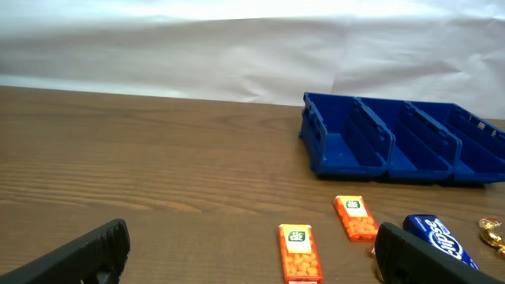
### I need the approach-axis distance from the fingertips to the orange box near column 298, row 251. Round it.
The fingertips would come level with the orange box near column 298, row 251 after a forward move of 13 centimeters.

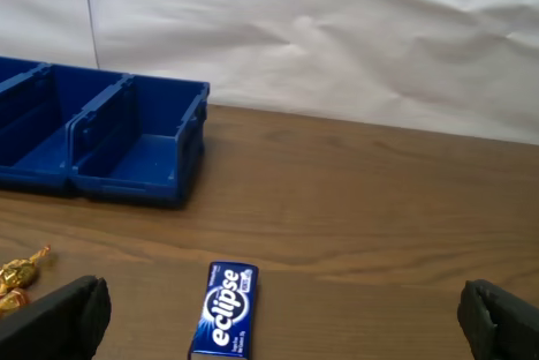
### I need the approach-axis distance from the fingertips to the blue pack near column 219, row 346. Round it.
The fingertips would come level with the blue pack near column 219, row 346 after a forward move of 8 centimeters.

